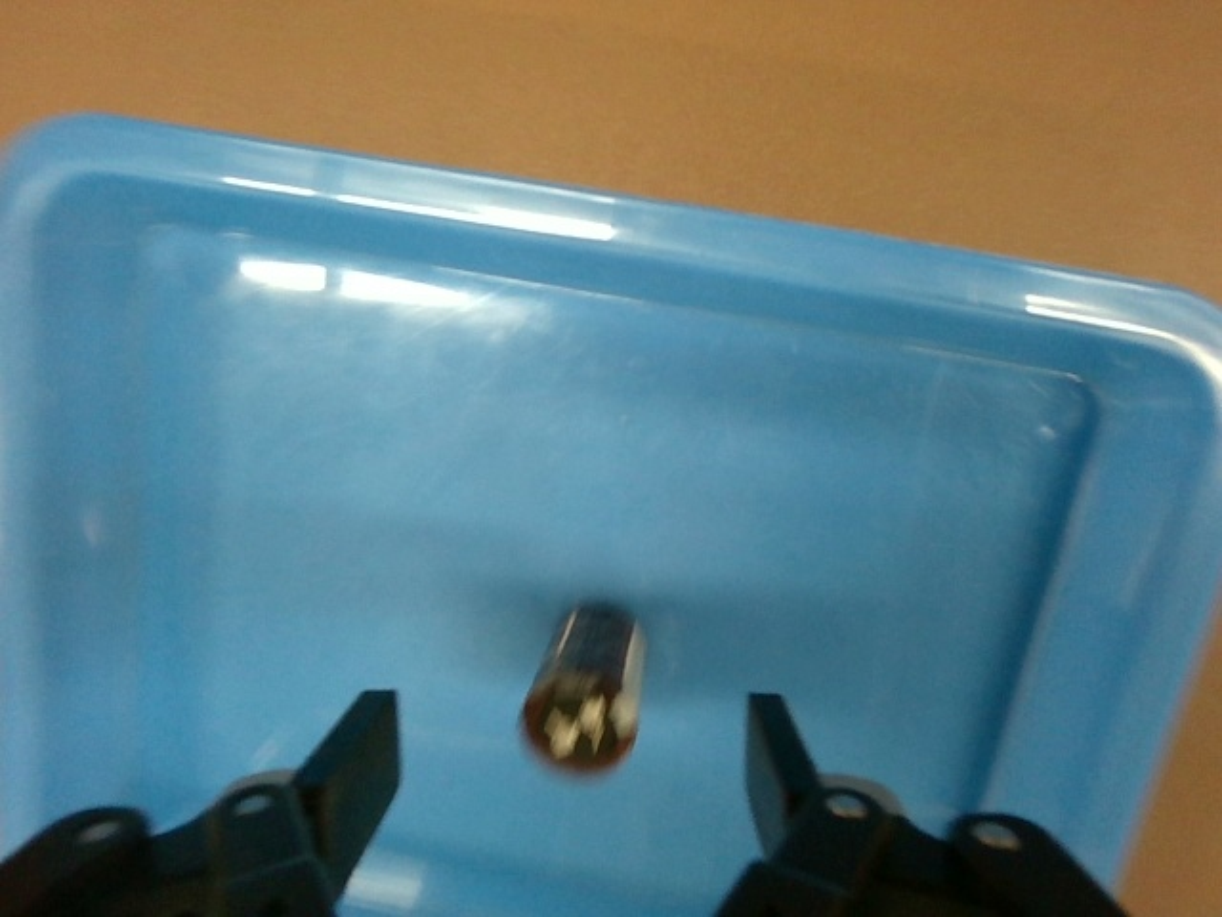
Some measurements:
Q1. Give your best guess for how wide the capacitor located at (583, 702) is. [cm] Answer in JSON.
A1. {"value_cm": 3}

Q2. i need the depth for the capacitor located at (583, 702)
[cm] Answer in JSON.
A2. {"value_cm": 18}

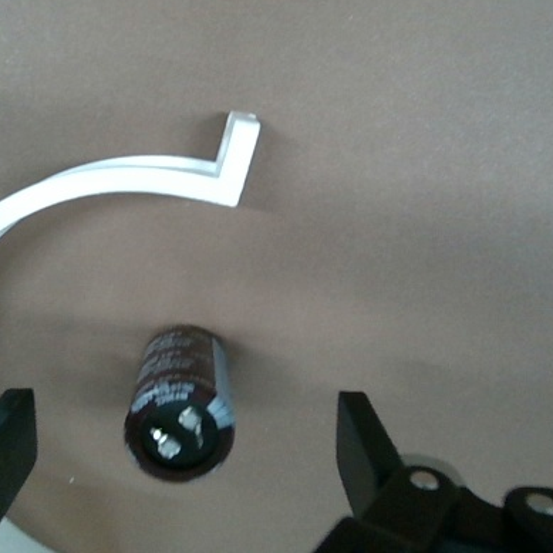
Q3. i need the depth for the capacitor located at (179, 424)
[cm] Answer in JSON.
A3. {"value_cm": 14}

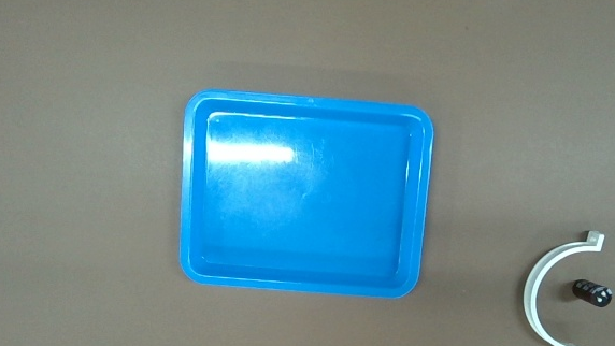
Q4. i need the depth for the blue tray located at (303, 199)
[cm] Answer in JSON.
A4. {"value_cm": 59}

